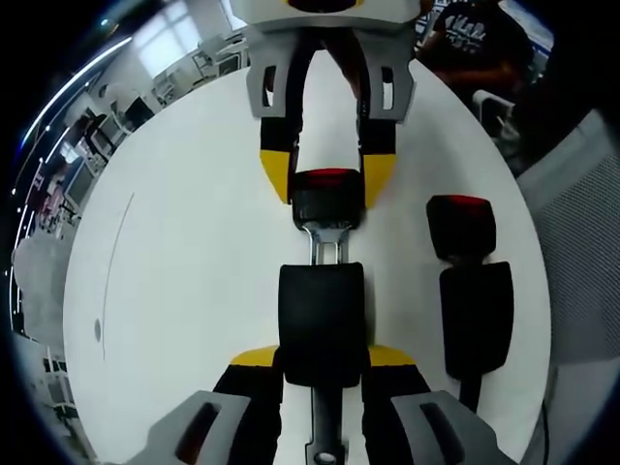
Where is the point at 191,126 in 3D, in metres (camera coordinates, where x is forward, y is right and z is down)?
(0.281, -0.239, -0.225)

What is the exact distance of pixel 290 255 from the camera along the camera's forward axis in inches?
6.04

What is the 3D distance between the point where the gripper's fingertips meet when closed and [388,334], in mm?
44

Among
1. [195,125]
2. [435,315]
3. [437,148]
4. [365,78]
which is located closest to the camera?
[365,78]

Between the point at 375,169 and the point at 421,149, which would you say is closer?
the point at 375,169

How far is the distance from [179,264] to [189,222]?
4.6cm

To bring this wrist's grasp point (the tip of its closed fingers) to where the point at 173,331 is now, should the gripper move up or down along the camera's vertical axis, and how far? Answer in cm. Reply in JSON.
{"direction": "down", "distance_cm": 2.1}

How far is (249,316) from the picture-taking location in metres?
0.141

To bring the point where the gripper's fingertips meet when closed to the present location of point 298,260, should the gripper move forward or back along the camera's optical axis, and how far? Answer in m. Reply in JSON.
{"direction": "forward", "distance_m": 0.035}

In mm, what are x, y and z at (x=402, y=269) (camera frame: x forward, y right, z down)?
(137, 59, 17)

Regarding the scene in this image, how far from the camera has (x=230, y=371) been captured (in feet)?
0.231

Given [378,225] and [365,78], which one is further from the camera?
[378,225]

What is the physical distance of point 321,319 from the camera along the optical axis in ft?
0.347

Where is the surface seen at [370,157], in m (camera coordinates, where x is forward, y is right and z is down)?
(0.119, 0.033, -0.057)

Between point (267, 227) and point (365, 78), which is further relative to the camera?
point (267, 227)

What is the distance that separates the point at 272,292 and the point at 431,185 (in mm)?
160

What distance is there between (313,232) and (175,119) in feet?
1.606

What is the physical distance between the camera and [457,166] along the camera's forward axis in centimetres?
16.0

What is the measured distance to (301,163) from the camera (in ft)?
0.608

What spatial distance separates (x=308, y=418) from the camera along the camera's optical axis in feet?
0.355

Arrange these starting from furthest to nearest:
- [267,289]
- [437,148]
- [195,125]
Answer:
[195,125]
[437,148]
[267,289]

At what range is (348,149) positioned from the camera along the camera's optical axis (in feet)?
0.603

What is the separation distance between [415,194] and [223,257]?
0.171 metres

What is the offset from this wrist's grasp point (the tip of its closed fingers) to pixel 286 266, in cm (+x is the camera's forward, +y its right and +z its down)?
(0.4, -2.3, -4.6)

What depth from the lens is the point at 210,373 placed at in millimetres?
128

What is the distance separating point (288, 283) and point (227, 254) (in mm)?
79

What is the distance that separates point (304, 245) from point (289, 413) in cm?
12.9
